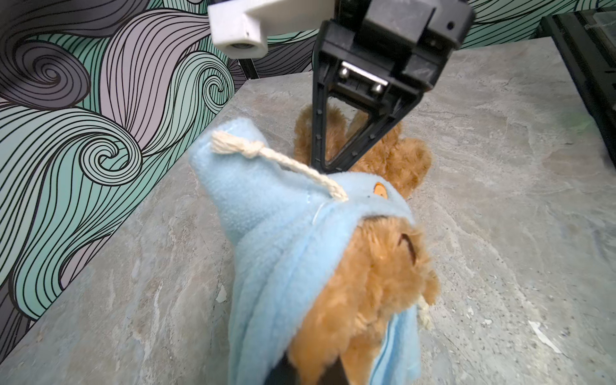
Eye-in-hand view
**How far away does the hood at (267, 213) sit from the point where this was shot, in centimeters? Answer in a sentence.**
The hood at (267, 213) has a depth from the camera of 9.2 cm.

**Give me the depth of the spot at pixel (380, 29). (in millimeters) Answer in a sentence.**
The spot at pixel (380, 29) is at a depth of 99 mm.

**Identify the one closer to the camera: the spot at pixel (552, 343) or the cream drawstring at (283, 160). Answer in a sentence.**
Of the spot at pixel (552, 343) and the cream drawstring at (283, 160), the shallower in depth is the cream drawstring at (283, 160).

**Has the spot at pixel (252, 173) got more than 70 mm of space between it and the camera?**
Yes

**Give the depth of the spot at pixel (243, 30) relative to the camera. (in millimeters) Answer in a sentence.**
From the viewpoint of this photo, the spot at pixel (243, 30) is 135 mm away.

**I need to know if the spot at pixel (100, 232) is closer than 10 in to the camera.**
No

